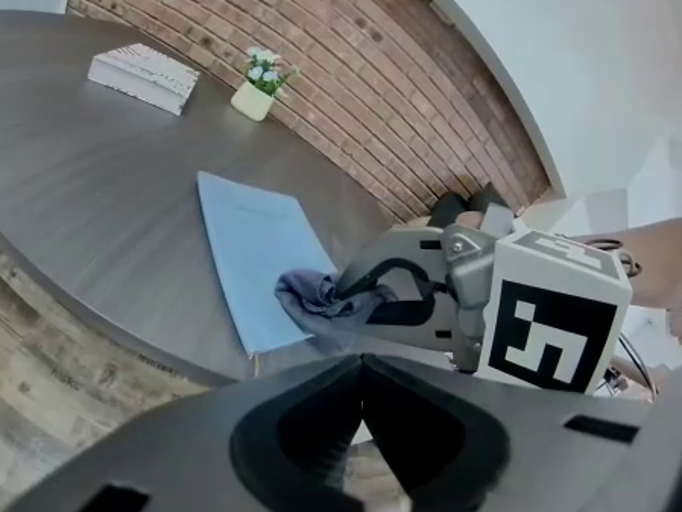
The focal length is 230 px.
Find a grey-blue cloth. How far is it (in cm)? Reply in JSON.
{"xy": [307, 293], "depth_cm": 18.1}
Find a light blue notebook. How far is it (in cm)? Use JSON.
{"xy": [258, 231], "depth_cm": 24.1}
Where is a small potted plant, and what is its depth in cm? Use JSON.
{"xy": [266, 78], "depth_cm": 48.1}
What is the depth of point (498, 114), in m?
0.785
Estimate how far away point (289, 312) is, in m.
0.187
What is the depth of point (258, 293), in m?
0.186
